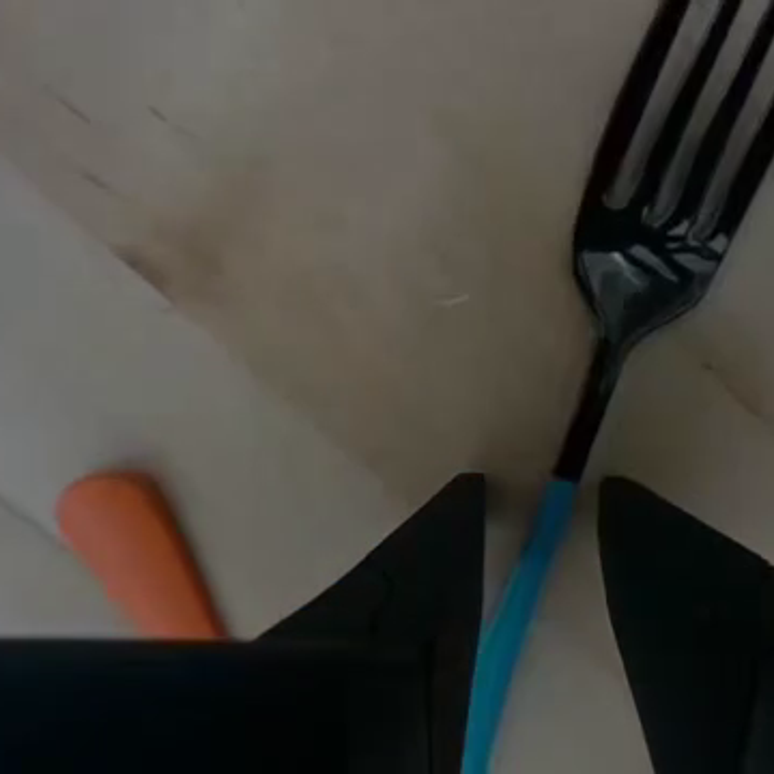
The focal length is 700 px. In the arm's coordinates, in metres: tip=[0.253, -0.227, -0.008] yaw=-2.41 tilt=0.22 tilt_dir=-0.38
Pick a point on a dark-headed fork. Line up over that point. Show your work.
Dark-headed fork: at (648, 237)
Spot straight below the gripper: (554, 512)
Error right in the picture: about 0.013 m
Error up in the picture: about 0.042 m
Picture right, in the arm's axes = (cos(yaw), sin(yaw)) = (cos(-2.41), sin(-2.41)) = (-0.744, -0.668)
Picture up, in the arm's axes = (-sin(yaw), cos(yaw)) = (0.668, -0.744)
Move = error right * picture right + error up * picture up = 0.013 * (-0.744, -0.668) + 0.042 * (0.668, -0.744) = (0.018, -0.040) m
Target = tip + move = (0.253, -0.227) + (0.018, -0.040) = (0.271, -0.267) m
Length of the move = sqrt(0.018^2 + (-0.040)^2) = 0.044 m
Already lined up (within 0.02 m)? 0.044 >= 0.02, so no
